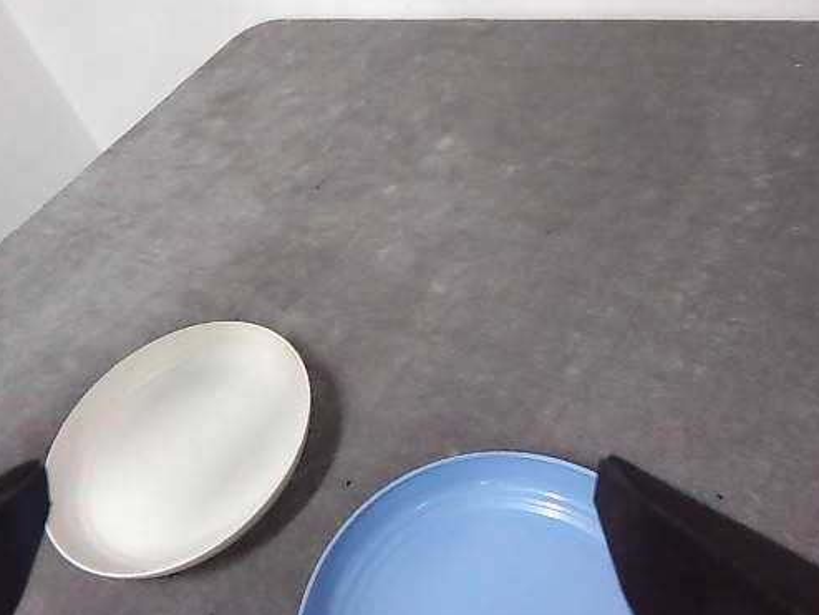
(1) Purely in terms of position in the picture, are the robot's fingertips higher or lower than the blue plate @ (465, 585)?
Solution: higher
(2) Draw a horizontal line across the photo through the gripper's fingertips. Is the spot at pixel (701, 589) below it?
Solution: yes
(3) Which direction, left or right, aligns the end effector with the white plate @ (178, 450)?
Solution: left
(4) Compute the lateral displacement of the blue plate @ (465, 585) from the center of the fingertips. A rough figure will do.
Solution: 7 centimetres right
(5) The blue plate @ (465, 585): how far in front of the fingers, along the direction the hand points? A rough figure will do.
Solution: 21 centimetres
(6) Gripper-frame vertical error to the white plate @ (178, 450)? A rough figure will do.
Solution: 21 centimetres down
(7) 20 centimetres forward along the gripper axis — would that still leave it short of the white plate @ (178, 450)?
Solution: yes
